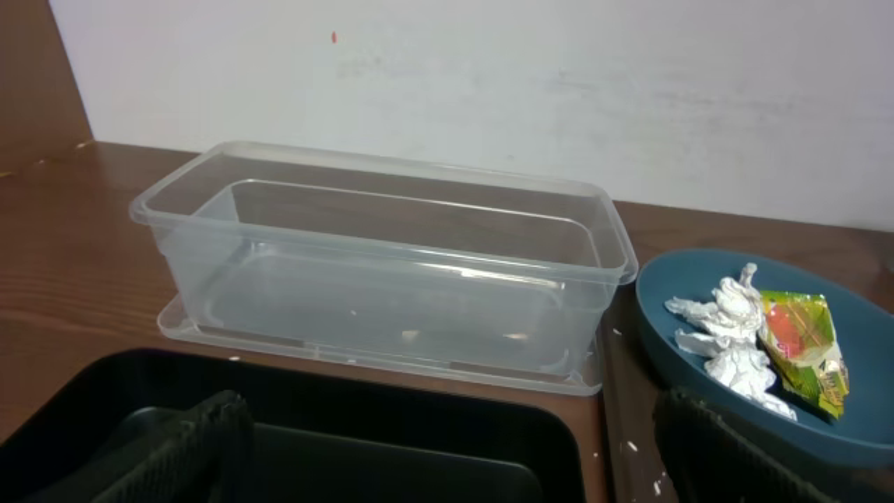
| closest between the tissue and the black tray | the black tray |
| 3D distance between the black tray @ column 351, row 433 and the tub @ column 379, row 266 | 10 centimeters |
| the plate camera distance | 29 centimeters |
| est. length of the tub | 29 centimeters |
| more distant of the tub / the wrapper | the wrapper |
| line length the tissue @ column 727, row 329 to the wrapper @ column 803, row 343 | 6 centimeters |
